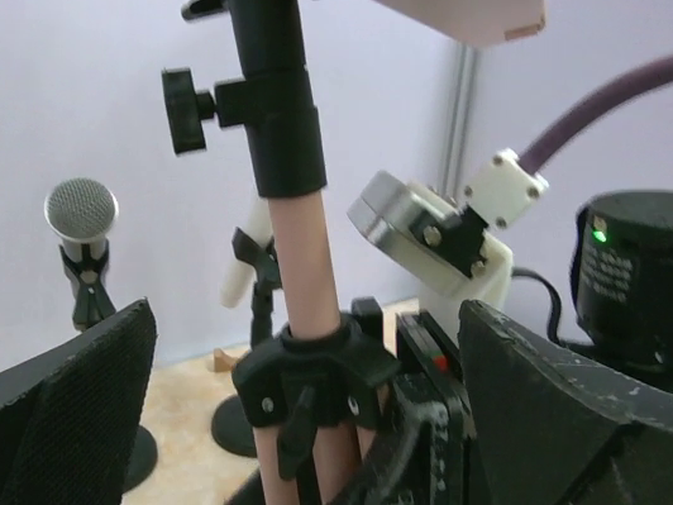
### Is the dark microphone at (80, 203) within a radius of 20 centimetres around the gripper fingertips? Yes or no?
No

